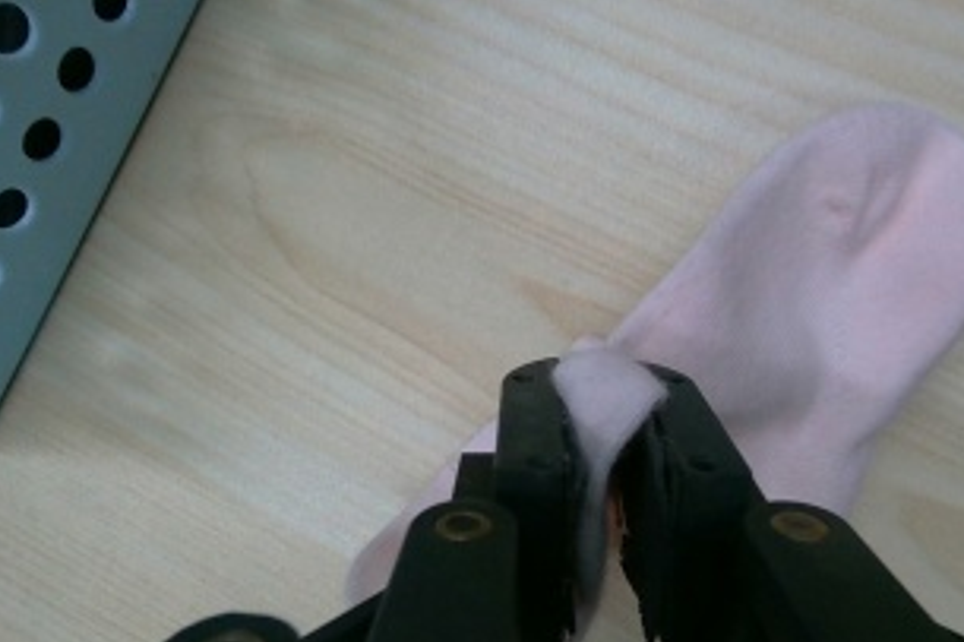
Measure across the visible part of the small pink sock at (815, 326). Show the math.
Real size ≈ 4.2 cm
Endpoints: (694, 247), (910, 389)
Size in the image = √((910 − 694)² + (389 − 247)²) = 258 px
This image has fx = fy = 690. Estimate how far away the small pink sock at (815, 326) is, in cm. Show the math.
Distance from the camera = focal length × real size ÷ size in the image = 690 × 4.2 ÷ 258 = 11.2 cm
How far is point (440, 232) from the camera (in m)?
0.14
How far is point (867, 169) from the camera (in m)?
0.11
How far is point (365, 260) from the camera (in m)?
0.15
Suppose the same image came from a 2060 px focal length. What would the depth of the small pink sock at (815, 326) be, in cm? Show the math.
Distance from the camera = focal length × real size ÷ size in the image = 2060 × 4.2 ÷ 258 = 33.5 cm
